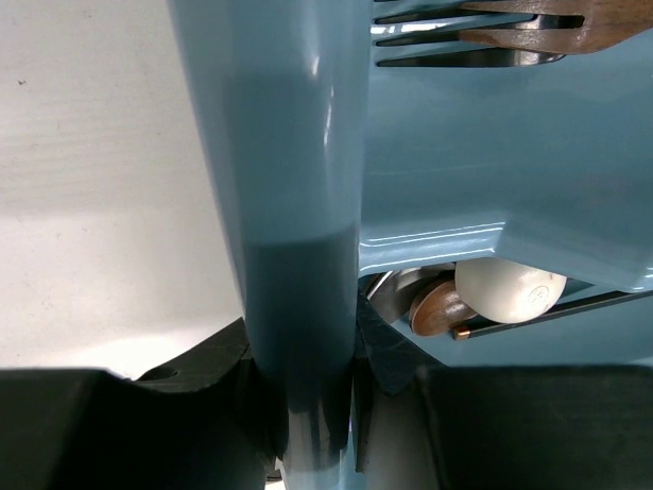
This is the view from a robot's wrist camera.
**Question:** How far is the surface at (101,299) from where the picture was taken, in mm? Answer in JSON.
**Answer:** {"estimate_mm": 182}

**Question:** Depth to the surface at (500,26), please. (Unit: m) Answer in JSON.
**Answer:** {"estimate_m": 0.127}

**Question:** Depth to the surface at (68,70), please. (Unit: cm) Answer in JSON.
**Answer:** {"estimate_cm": 12.0}

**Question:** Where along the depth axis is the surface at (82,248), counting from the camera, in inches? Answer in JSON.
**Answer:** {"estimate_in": 6.4}

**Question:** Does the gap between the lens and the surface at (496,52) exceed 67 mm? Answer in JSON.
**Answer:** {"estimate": true}

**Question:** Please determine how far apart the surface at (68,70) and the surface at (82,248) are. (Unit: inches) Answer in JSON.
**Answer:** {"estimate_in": 2.7}

